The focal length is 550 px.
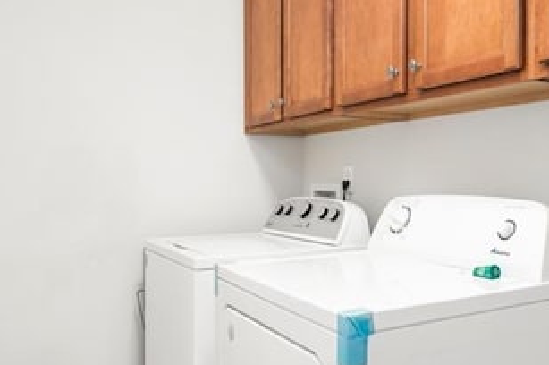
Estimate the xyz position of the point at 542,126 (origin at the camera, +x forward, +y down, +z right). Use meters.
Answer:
(1.53, -0.17, 0.80)

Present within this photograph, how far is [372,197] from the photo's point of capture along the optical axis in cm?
230

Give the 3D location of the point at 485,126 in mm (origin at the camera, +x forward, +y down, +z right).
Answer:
(1740, -188, 703)

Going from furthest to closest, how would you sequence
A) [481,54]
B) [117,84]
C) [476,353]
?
[117,84] → [481,54] → [476,353]

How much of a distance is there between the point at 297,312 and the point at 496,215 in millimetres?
609

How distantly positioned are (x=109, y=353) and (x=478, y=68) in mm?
2019

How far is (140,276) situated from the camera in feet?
8.51

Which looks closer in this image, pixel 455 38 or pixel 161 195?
pixel 455 38

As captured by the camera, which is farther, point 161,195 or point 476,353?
point 161,195

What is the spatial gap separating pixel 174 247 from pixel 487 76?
4.31 ft

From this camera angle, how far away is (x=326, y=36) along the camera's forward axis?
2.01 metres

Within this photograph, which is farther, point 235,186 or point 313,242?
point 235,186

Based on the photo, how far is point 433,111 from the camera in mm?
1915

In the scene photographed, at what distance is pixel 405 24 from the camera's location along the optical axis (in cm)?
160

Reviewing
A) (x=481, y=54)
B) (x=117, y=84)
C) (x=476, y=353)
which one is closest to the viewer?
(x=476, y=353)

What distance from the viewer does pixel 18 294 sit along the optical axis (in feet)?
7.96

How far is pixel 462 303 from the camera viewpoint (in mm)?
1106

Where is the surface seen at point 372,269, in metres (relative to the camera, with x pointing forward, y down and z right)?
(1.50, 0.24, 0.28)

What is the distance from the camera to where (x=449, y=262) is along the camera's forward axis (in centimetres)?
148

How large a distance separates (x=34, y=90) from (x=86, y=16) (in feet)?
1.26

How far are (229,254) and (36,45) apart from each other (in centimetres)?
128

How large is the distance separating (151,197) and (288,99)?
801 millimetres

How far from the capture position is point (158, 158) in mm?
2626
